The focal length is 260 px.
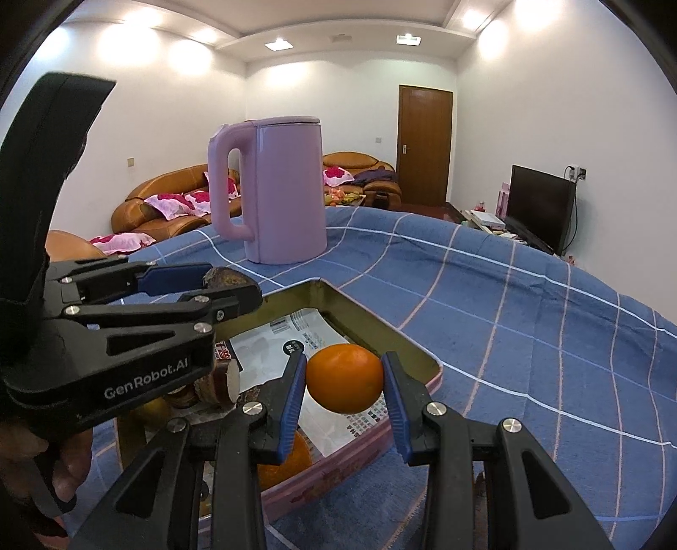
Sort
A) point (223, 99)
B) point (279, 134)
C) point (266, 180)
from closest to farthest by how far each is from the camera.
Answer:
point (279, 134) < point (266, 180) < point (223, 99)

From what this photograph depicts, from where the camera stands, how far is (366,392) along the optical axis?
0.106 meters

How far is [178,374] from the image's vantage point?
0.232 feet

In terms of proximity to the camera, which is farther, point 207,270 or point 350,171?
point 350,171

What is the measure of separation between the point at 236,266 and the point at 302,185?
15.5cm

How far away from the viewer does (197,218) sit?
6.072ft

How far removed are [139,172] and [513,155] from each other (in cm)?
371.3

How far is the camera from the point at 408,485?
0.122 m

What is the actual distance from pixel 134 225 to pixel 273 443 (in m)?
2.490

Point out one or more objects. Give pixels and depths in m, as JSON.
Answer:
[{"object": "dark fruit", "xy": [226, 277], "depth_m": 0.158}, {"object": "orange", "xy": [344, 377], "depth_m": 0.106}]

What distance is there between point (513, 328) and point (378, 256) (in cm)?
21.3

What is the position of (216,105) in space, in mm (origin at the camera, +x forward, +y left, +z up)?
(2777, 1847, 2742)

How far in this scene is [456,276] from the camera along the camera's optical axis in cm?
31.4

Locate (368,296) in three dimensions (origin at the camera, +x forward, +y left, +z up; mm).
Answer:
(301, -31, -6)

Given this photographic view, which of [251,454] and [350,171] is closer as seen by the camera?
[251,454]

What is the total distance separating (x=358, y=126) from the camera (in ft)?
11.686

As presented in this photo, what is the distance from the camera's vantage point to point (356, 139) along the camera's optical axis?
366.9cm

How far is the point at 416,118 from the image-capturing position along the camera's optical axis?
132.77 inches
